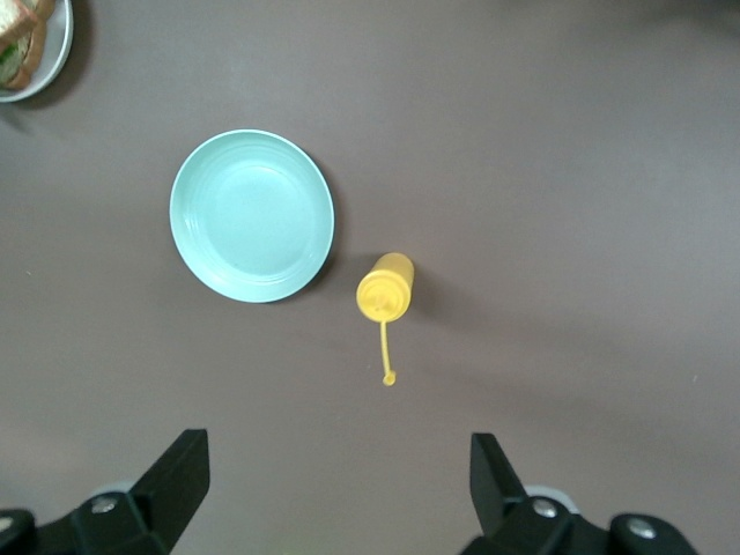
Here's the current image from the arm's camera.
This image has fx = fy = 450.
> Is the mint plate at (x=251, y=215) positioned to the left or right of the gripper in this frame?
For alignment with the mint plate at (x=251, y=215), the direction of travel is left.
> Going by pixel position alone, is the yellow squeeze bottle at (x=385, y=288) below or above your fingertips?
In the picture, the yellow squeeze bottle at (x=385, y=288) is above the fingertips.
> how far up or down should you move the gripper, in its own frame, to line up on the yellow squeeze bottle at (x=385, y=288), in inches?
The gripper's vertical error to the yellow squeeze bottle at (x=385, y=288), expressed in its own frame, is 1 inch up.
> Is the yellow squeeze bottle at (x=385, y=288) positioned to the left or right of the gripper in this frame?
For alignment with the yellow squeeze bottle at (x=385, y=288), the direction of travel is right.
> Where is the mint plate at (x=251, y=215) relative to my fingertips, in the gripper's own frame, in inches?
The fingertips will meet the mint plate at (x=251, y=215) after a gripper-frame move of 5 inches to the left, 4 inches up and 15 inches forward.
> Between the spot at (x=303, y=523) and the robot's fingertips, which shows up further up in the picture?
In the picture, the robot's fingertips appear further up.
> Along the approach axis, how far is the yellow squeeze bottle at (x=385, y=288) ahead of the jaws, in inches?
The approach depth from the fingertips to the yellow squeeze bottle at (x=385, y=288) is about 9 inches.
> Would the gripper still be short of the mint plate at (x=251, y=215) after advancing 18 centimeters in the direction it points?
Yes.
